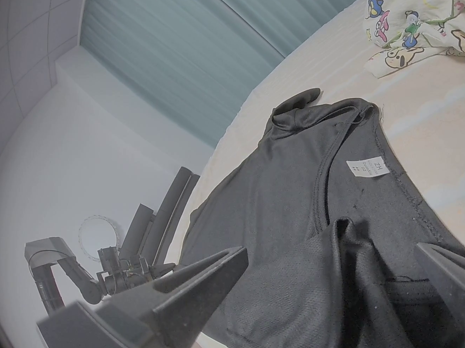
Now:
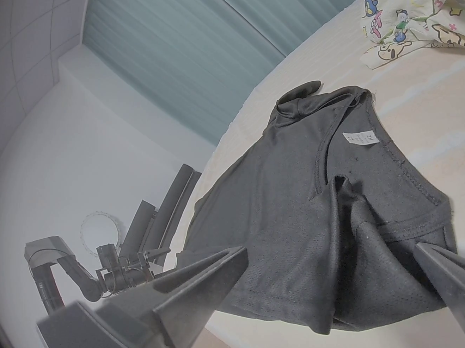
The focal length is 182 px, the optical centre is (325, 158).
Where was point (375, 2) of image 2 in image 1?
[380, 2]
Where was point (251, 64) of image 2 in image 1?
[250, 66]
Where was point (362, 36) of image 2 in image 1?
[365, 39]
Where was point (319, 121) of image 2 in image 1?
[318, 137]
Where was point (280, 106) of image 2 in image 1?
[275, 118]
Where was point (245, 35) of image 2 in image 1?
[243, 36]
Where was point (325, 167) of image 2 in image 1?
[326, 196]
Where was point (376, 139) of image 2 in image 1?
[386, 169]
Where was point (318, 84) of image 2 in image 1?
[317, 92]
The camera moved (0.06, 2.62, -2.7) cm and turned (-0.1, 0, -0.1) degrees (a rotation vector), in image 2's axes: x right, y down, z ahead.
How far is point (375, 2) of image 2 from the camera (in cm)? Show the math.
Match in image 1: (380, 2)
Lens distortion: too large to triangulate
Depth ≈ 25.9 cm
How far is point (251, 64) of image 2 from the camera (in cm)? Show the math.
Match in image 1: (250, 66)
Lens distortion: too large to triangulate
Depth ≈ 154.0 cm
